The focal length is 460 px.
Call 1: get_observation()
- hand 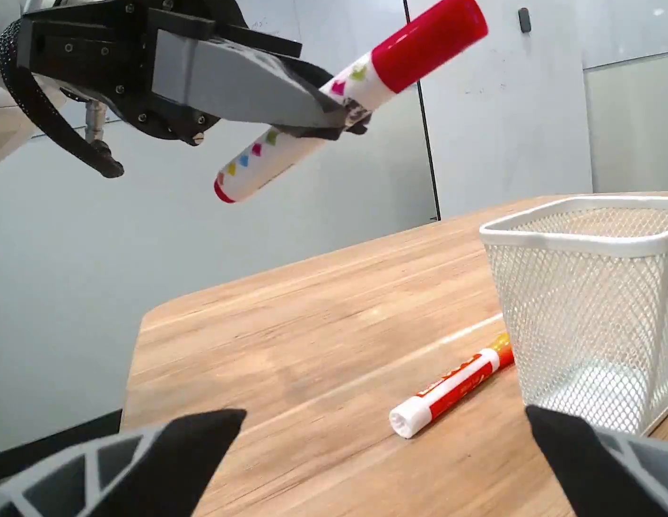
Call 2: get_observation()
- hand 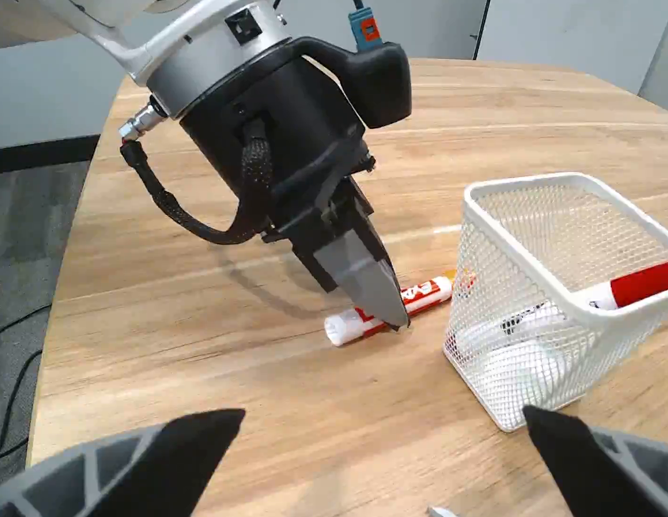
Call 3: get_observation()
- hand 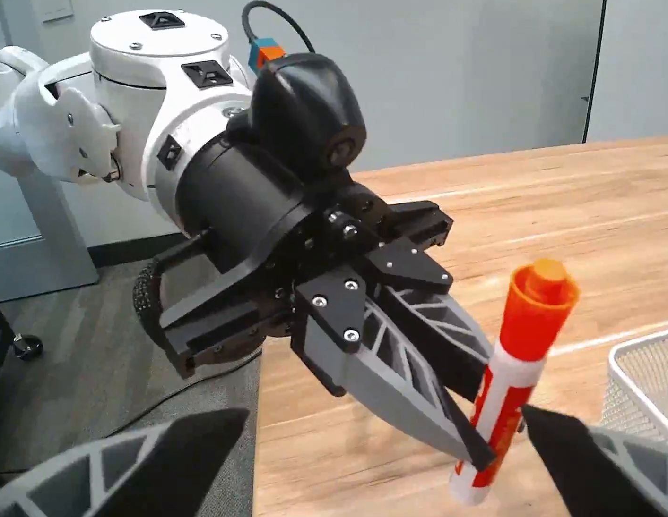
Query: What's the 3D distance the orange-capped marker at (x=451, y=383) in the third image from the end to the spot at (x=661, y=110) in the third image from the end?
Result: roughly 2884 mm
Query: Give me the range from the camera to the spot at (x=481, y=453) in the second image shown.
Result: I'd say 227 mm.
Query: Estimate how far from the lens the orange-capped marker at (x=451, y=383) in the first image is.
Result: Depth: 272 mm.
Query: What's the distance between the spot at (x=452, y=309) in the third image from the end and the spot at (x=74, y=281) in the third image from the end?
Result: About 1772 mm apart.
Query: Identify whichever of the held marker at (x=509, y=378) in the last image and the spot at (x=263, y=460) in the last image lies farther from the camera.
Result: The spot at (x=263, y=460) in the last image, I'd say.
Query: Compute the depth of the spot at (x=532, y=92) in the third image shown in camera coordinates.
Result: About 2058 mm from the camera.
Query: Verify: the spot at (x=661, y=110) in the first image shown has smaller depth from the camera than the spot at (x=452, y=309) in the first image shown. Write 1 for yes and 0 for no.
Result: 0
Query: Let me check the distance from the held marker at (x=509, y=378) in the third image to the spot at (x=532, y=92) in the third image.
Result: It comes to 2264 mm.
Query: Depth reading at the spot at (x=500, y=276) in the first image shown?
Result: Roughly 226 mm.
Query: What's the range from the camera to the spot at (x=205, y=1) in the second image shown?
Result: 198 mm or so.
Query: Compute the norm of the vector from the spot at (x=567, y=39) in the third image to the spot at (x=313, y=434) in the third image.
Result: Roughly 2241 mm in a straight line.
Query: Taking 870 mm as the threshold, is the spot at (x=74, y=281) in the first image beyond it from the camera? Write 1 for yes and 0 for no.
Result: 1
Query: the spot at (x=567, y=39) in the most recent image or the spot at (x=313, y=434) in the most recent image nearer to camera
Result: The nearer one is the spot at (x=313, y=434) in the most recent image.
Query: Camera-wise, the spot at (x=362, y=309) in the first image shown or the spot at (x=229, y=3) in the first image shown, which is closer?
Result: the spot at (x=229, y=3) in the first image shown
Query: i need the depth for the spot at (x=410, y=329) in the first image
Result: The spot at (x=410, y=329) in the first image sits about 416 mm away.
